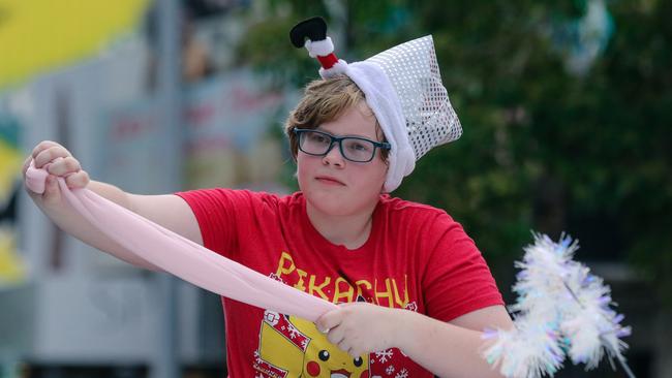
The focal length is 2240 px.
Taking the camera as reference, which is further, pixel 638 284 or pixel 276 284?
pixel 638 284

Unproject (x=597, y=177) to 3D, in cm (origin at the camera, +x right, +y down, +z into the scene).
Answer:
(162, -7, 1391)

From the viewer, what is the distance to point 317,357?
5.29 meters

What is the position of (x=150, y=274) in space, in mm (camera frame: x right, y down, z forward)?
(-1862, 856, 22437)

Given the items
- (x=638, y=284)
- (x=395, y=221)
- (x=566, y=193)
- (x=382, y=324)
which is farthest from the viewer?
(x=638, y=284)

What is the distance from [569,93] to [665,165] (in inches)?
30.3

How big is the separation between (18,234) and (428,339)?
19.1 m

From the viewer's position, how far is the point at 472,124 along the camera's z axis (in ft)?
40.7

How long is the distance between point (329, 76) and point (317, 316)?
3.01ft

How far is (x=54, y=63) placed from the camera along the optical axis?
23.6 meters

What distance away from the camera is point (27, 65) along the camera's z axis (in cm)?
2391

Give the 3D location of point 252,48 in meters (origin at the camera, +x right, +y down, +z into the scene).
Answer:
(-0.51, -0.86, 13.57)

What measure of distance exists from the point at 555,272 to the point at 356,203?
2.36 ft

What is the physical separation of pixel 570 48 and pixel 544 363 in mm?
10865

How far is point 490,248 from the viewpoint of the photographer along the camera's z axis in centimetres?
1254

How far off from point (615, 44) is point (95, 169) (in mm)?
9621

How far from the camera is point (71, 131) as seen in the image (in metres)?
23.1

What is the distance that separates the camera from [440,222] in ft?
18.3

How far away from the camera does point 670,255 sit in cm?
1450

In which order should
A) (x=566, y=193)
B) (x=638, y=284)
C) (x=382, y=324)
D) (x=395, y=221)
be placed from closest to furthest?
(x=382, y=324), (x=395, y=221), (x=566, y=193), (x=638, y=284)

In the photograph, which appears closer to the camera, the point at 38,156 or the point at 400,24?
the point at 38,156

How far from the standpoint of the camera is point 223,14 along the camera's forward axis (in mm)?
20891

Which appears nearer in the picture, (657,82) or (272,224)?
(272,224)
